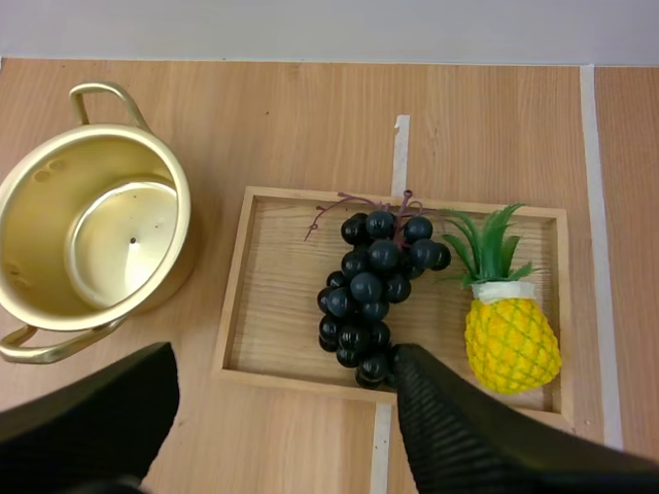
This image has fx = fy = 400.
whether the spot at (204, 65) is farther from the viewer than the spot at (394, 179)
Yes.

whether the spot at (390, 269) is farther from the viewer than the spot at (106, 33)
No.

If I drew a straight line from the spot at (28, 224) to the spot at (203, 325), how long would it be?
Approximately 167 millimeters.

